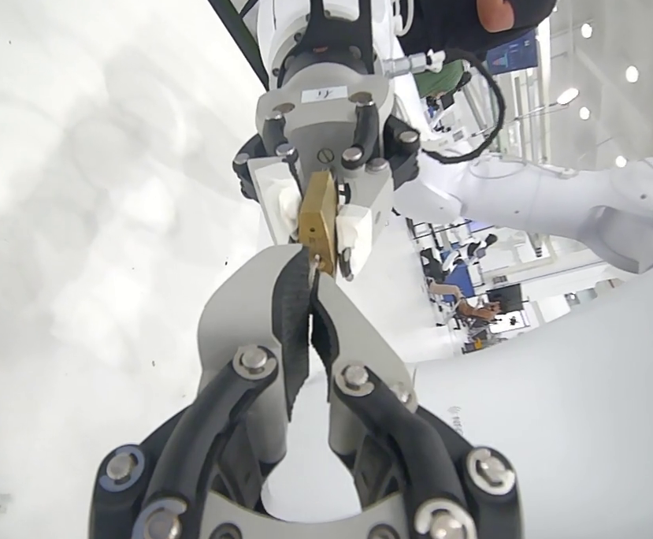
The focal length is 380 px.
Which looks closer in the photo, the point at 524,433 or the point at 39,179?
the point at 39,179

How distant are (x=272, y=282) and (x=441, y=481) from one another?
0.062m

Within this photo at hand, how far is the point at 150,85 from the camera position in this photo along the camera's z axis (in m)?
0.359

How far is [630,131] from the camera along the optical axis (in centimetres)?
527.4

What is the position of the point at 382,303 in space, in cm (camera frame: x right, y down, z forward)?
(52.1, 32.1, 354.4)

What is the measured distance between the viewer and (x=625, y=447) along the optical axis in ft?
0.971

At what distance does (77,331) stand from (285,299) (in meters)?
0.190

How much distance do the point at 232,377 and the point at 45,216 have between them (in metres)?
0.222

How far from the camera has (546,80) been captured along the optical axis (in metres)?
5.343

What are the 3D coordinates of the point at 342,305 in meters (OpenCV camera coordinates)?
(0.005, 0.011, 0.114)

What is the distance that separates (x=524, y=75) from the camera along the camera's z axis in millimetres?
5320

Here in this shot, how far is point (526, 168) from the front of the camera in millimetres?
503

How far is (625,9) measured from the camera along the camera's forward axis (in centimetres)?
453.2

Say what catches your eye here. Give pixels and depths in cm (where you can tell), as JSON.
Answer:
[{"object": "small white label", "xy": [327, 93], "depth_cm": 19.2}, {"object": "thin key", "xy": [314, 263]}]

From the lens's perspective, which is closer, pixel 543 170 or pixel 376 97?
pixel 376 97

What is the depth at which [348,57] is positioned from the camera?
0.214m

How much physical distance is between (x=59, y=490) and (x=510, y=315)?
6057 mm

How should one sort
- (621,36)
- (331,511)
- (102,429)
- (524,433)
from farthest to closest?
(621,36)
(331,511)
(524,433)
(102,429)
